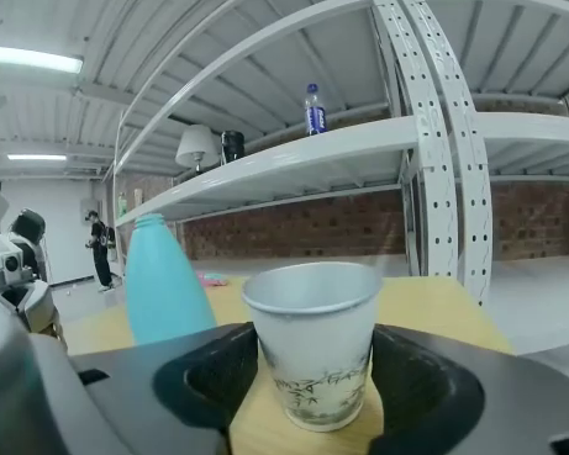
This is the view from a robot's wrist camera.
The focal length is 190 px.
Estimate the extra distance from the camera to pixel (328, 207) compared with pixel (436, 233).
Close to 30 inches.
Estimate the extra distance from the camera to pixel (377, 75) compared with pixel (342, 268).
Close to 19 inches.
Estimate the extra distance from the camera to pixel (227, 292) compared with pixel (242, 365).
Close to 11 inches.
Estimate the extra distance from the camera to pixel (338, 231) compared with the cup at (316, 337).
Close to 37 inches.
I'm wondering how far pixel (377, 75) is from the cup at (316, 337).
Estimated: 36 inches.
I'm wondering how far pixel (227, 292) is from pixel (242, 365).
About 11 inches apart.
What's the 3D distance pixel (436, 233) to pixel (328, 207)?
It's about 31 inches.
